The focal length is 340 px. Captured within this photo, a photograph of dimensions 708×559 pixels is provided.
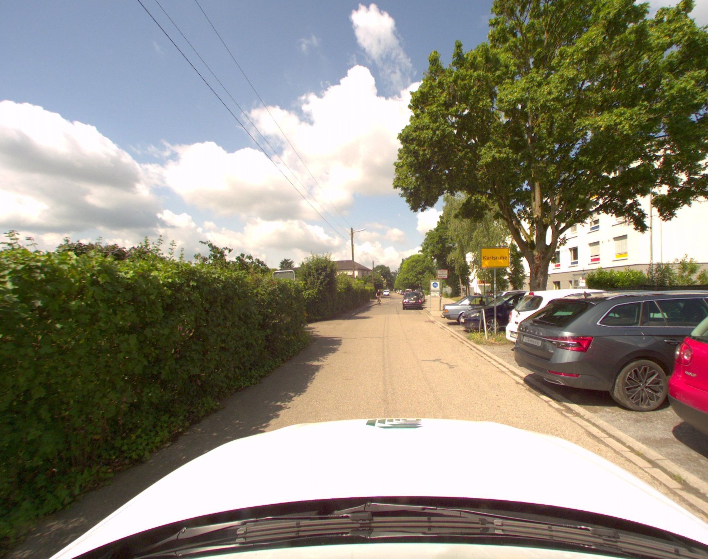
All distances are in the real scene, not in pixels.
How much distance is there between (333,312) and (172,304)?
16.3 m

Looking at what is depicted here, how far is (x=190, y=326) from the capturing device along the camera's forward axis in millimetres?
4312

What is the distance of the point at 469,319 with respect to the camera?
11868 millimetres

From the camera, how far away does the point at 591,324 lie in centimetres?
405

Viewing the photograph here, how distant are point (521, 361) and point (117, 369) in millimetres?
5016

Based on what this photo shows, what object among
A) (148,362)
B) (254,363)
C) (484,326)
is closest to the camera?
(148,362)

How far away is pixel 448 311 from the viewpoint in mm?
15045

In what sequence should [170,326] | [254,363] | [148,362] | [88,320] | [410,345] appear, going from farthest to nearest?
1. [410,345]
2. [254,363]
3. [170,326]
4. [148,362]
5. [88,320]

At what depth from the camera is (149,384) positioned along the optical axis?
393 cm

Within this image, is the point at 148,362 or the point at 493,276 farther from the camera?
the point at 493,276

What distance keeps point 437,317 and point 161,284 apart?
680 inches

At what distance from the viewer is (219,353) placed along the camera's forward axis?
504 centimetres

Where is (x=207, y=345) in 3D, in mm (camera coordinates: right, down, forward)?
(-1957, 891, 4815)

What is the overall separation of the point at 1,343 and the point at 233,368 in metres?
3.12

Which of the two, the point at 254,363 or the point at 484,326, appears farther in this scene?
the point at 484,326

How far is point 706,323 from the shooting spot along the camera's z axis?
2808mm

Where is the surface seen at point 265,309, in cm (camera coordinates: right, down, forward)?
(-182, 62, 736)

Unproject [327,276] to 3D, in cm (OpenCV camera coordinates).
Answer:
(-132, -15, 1872)

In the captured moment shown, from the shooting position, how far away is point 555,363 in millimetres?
4100

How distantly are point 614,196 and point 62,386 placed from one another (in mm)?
12405

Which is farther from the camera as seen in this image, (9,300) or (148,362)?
(148,362)

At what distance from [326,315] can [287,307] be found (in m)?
10.6

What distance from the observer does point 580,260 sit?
98.6 feet
